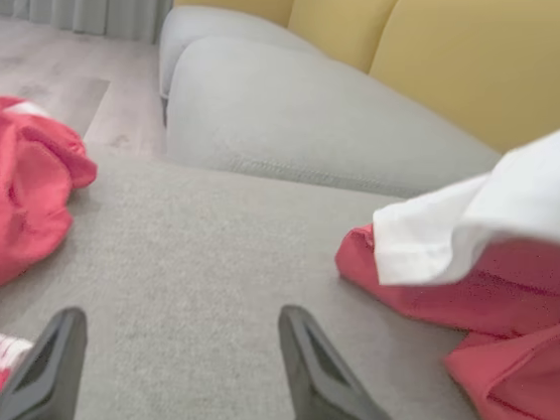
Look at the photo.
Input: Estimate the true distance between the spot at pixel column 512, row 119 and the spot at pixel column 155, row 237.
Output: approx 95.0 centimeters
Input: The spot at pixel column 306, row 21 is less than 190 centimeters from camera, true? (yes/no)
Output: no
Input: what's the real distance the spot at pixel column 317, row 19 to the spot at pixel column 458, row 212
Output: About 224.5 centimeters apart.
Input: How far does the spot at pixel column 155, row 237 lie from the point of view of this shot?
Output: About 29.2 centimeters from the camera.
Input: Judge whether the spot at pixel column 72, row 181 lies more than 10 centimeters away from the camera. (yes/no)
Output: yes
Input: Of the spot at pixel column 512, row 119 and the spot at pixel column 317, row 19, which sits deeper in the scene?
Output: The spot at pixel column 317, row 19 is farther.
Input: How far does the spot at pixel column 458, row 212 lie from the point of view of this shot?
Output: That's 23.0 centimeters.
